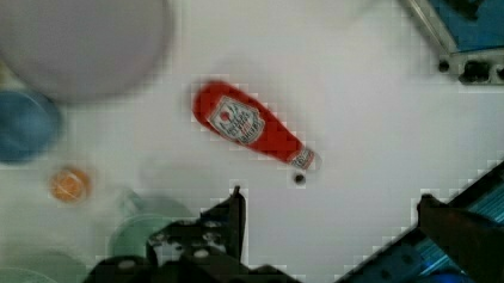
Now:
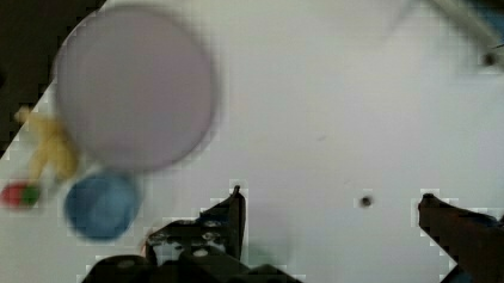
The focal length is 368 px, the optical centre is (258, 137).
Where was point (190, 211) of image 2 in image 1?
hidden
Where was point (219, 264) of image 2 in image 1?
on the gripper
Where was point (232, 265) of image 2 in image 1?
on the gripper
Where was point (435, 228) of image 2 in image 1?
on the gripper
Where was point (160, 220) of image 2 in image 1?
hidden
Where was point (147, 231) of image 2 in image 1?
hidden
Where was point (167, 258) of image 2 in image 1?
on the gripper
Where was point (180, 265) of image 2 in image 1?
on the gripper
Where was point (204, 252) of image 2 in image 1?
on the gripper
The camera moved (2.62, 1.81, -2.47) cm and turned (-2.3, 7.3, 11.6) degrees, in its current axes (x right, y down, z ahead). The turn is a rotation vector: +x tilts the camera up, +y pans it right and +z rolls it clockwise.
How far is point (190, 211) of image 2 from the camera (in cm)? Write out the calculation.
In image 1: hidden, so can't triangulate
Depth by eye: about 58.2 cm
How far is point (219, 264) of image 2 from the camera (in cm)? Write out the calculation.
In image 1: it moves with the camera, so can't triangulate
Depth by eye: about 9.6 cm
